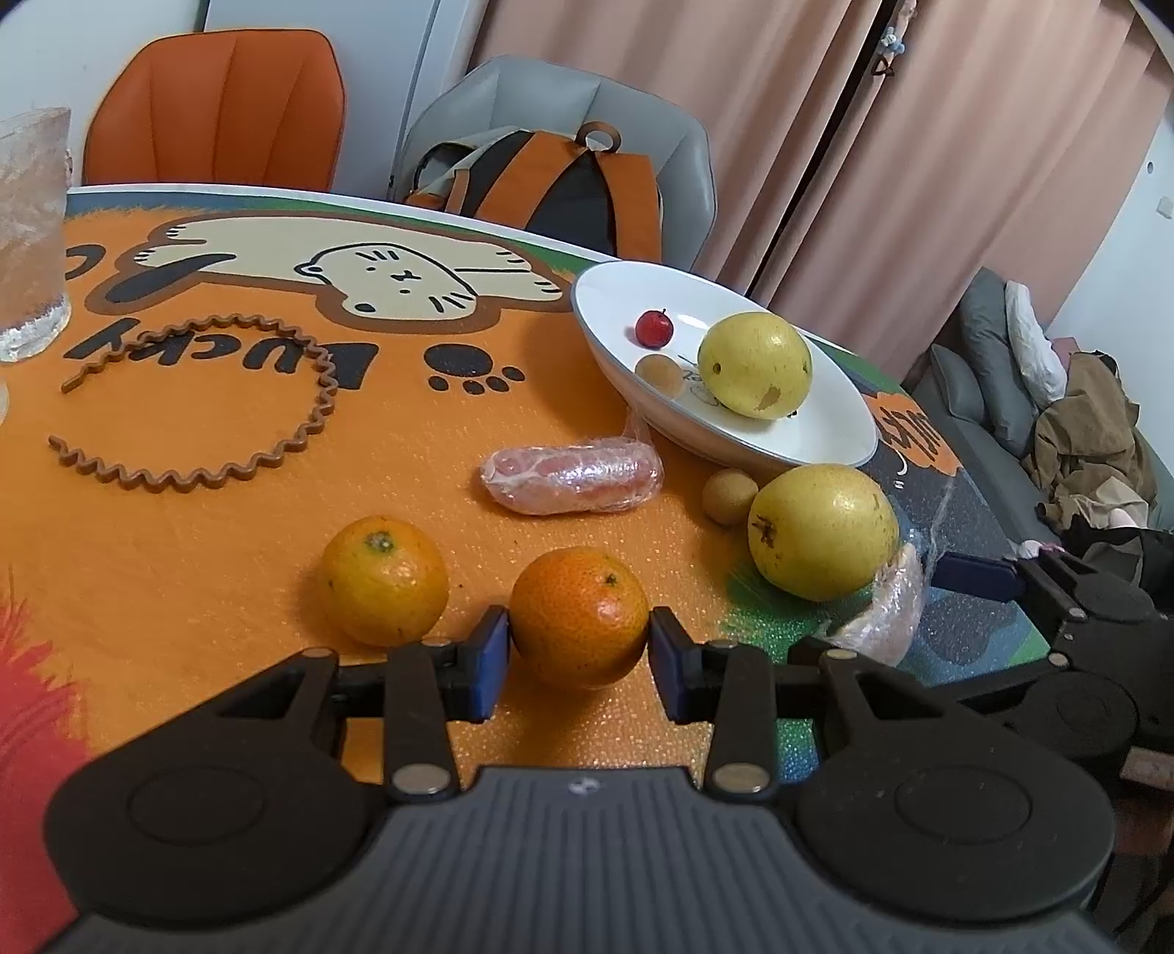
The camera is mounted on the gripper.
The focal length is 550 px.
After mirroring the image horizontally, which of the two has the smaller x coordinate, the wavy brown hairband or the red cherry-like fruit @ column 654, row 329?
the red cherry-like fruit
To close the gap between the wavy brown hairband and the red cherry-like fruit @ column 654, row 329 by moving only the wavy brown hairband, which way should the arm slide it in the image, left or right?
right
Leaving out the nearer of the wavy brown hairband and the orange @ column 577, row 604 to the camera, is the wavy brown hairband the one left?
yes
